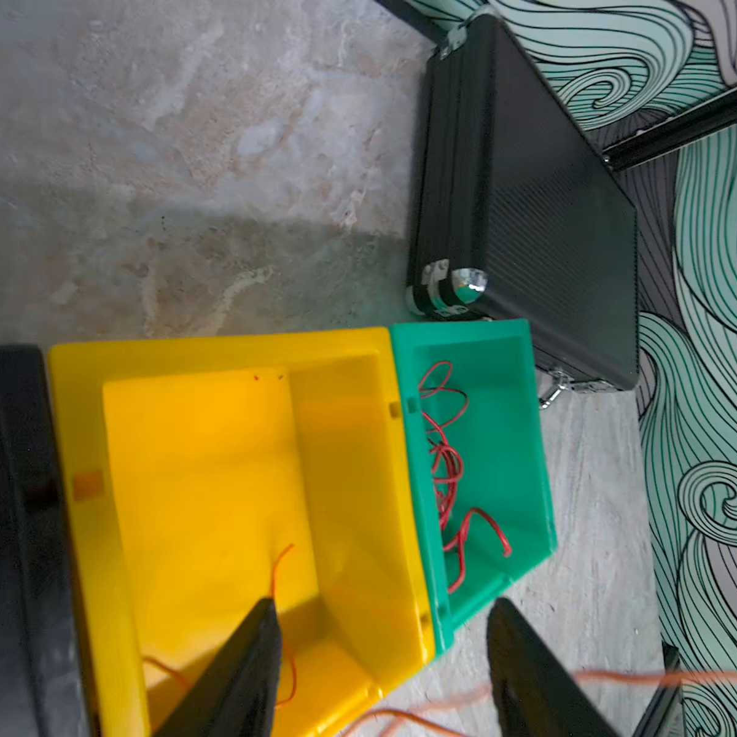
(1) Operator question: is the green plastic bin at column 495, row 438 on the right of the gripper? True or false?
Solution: true
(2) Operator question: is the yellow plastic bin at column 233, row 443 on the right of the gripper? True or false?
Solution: false
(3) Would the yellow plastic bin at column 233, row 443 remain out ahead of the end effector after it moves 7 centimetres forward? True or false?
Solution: true
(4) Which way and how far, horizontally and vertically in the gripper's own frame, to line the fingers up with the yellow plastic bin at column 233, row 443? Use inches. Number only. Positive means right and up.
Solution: -2.9, -1.3
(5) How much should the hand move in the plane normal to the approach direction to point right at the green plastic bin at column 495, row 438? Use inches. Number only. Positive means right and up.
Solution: 3.1, -2.8
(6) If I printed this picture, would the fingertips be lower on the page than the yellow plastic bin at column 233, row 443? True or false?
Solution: true
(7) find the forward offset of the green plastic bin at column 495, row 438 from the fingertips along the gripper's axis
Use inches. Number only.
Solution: 6.7
